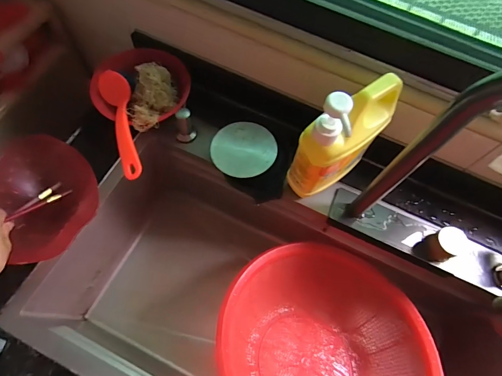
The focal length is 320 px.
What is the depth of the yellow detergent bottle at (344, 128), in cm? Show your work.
Edges: (392, 72), (296, 194)
Real size ≈ 22.2 cm
Size in pixels = √((392 − 296)² + (194 − 72)²) = 155 px
Depth = focal length × real size ÷ size in pixels = 320 × 22.2 ÷ 155 = 45.8 cm
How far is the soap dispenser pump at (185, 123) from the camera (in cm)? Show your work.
Edges: (184, 107), (187, 142)
Real size ≈ 6.6 cm
Size in pixels = √((187 − 184)² + (142 − 107)²) = 35 px
Depth = focal length × real size ÷ size in pixels = 320 × 6.6 ÷ 35 = 60.3 cm
